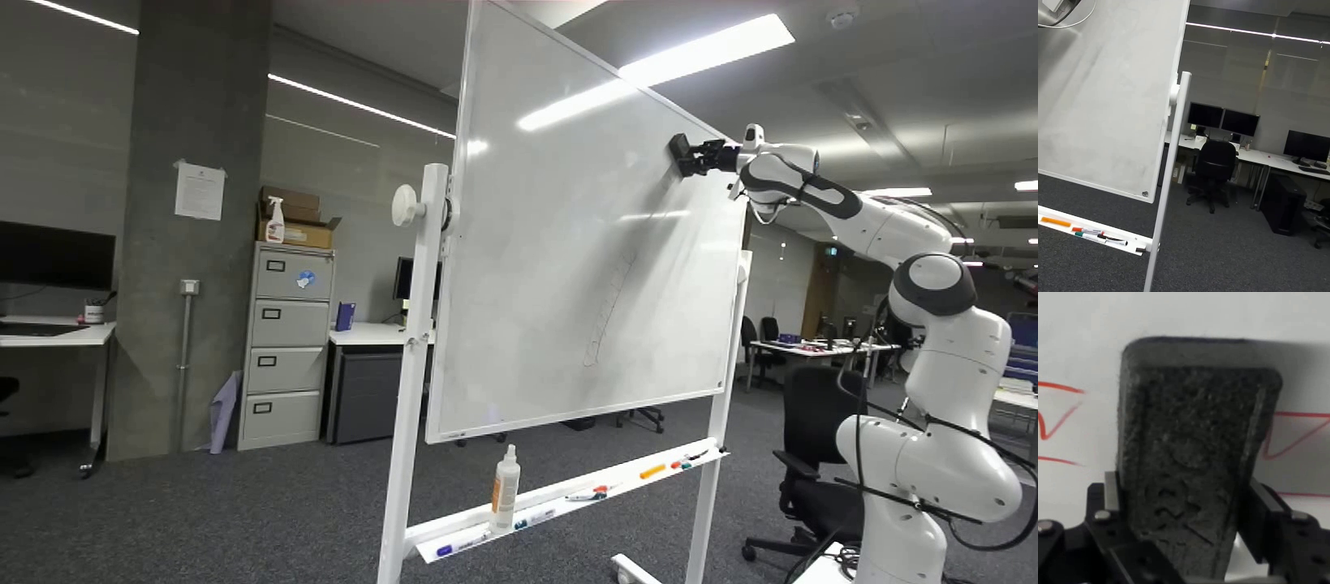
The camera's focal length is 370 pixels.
Comparing the surface at (1048, 526) with the surface at (1266, 521), the nearer to the camera is the surface at (1048, 526).
The segment joining the surface at (1278, 569) and the black eraser at (1196, 442) has a length of 1.9 inches.
Between the surface at (1275, 437) and the black eraser at (1196, 442), the greater distance from the camera belongs to the surface at (1275, 437).
A string stretched from the surface at (1266, 521) to the surface at (1204, 294) would measure 3.3 inches.
In camera coordinates, the surface at (1232, 515) has a depth of 6.1 inches.
Between the surface at (1251, 530) and the surface at (1278, 569), the lens is nearest to the surface at (1278, 569).
